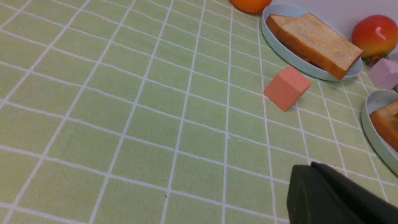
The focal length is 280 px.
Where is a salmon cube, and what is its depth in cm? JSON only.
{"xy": [287, 87], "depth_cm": 33.5}
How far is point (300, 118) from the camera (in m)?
0.375
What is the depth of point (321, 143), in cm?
35.7
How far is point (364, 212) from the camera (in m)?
0.081
